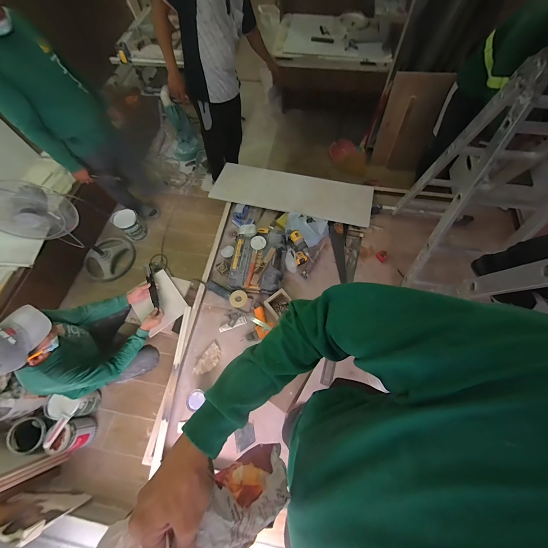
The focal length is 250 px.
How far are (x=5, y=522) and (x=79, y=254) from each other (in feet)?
4.94

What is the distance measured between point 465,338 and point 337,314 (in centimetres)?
15.2

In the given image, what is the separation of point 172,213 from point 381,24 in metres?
2.24

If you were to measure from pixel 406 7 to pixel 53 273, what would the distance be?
113.88 inches

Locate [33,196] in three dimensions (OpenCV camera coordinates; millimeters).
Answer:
(-1307, -420, 1411)

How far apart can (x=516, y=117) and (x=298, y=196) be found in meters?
1.13

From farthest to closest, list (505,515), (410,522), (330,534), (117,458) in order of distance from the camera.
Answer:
(117,458)
(330,534)
(410,522)
(505,515)

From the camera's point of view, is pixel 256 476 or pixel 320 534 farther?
pixel 256 476

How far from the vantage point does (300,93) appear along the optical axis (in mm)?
2072

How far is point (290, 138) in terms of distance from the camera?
2.46 meters

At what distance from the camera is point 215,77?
1.51 metres

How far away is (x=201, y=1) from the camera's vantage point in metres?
1.26

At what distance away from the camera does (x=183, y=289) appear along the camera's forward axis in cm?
171.6

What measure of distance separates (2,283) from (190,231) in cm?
121.4

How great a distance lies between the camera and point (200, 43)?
54.33 inches

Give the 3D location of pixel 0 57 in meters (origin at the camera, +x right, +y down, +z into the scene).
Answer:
(-1.252, -0.994, 1.182)

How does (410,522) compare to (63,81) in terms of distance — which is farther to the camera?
(63,81)

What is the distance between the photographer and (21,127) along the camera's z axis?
138.4 cm

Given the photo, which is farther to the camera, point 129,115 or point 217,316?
point 129,115

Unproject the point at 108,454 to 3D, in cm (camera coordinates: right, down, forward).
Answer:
(-103.6, 113.2, 163.2)

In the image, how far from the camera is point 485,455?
0.15 metres

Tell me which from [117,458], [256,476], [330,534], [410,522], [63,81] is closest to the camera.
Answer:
[410,522]

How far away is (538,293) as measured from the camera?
2.547 feet
